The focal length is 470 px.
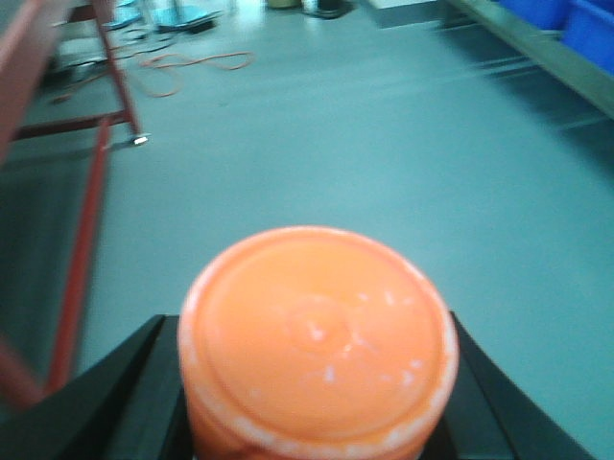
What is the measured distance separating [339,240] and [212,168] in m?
1.79

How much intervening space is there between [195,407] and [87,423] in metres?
0.02

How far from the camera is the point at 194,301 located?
10.1 centimetres

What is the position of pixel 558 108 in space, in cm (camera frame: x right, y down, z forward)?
(108.8, -41.6, 197.9)

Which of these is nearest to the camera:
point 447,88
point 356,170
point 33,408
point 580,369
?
point 33,408

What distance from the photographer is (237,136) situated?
2010 mm

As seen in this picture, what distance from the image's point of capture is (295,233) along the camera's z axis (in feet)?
0.38

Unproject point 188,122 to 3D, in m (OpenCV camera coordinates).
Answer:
(-0.482, -0.389, 2.123)

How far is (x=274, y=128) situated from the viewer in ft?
6.67

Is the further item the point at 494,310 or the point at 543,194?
the point at 543,194

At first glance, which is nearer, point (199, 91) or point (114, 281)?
point (114, 281)

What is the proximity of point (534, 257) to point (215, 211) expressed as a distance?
1042 millimetres

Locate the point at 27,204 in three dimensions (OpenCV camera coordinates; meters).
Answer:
(-1.006, -0.016, 1.785)

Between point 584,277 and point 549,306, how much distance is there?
6.38 inches

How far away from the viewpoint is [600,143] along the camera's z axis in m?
1.80

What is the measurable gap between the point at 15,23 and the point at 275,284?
3.812 ft

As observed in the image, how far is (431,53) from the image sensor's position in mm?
2405

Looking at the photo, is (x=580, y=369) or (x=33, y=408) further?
(x=580, y=369)

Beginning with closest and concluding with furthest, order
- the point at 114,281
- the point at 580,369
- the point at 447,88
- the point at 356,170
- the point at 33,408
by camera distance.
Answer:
1. the point at 33,408
2. the point at 580,369
3. the point at 114,281
4. the point at 356,170
5. the point at 447,88

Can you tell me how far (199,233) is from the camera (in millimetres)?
1609

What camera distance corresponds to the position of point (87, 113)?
7.282 ft

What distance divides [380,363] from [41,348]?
1478 millimetres

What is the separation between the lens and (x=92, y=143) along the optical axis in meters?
2.05
